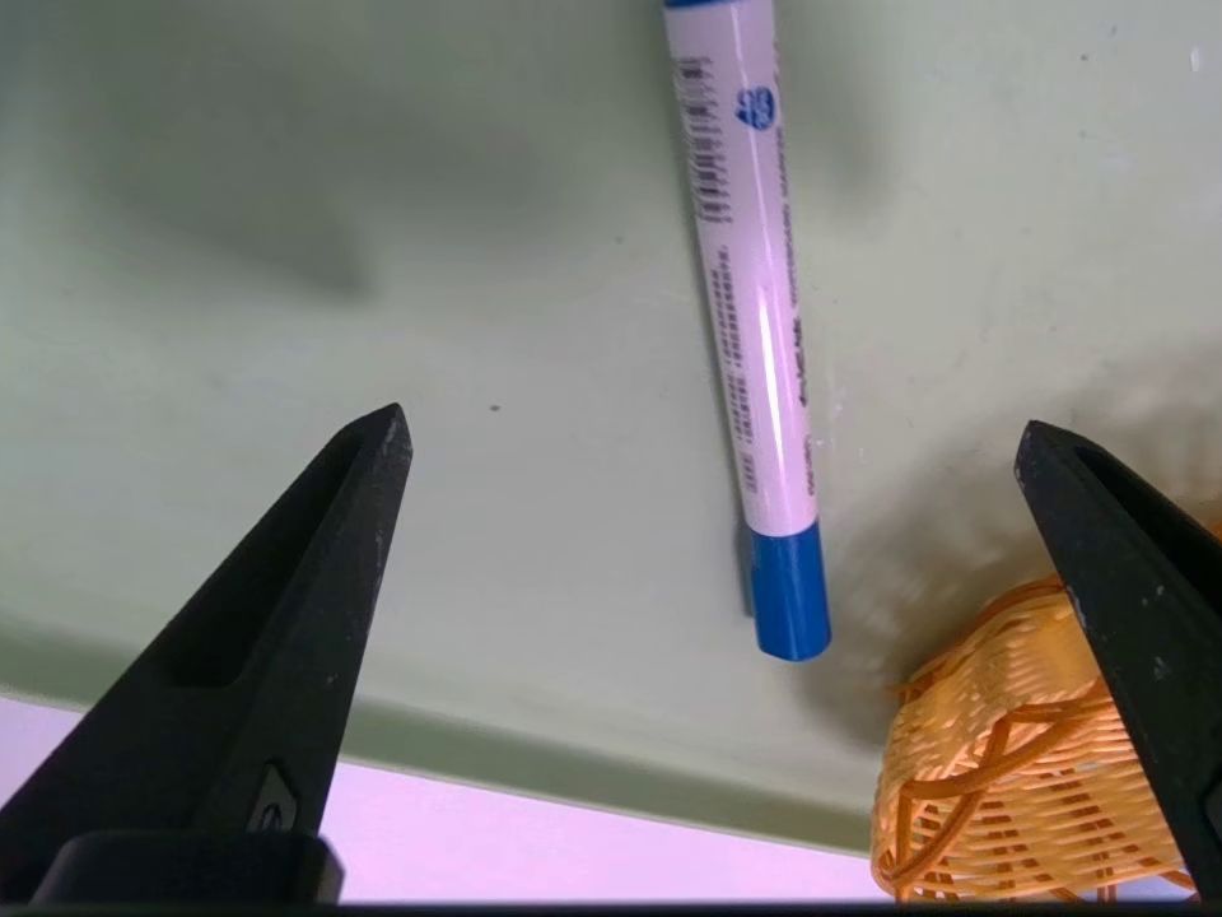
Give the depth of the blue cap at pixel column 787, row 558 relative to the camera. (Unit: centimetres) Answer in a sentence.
The blue cap at pixel column 787, row 558 sits 18.1 centimetres from the camera.
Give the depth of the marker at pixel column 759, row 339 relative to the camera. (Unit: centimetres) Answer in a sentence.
The marker at pixel column 759, row 339 sits 15.3 centimetres from the camera.
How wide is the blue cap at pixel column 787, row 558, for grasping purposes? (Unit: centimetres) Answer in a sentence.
Side to side, the width of the blue cap at pixel column 787, row 558 is about 1.7 centimetres.
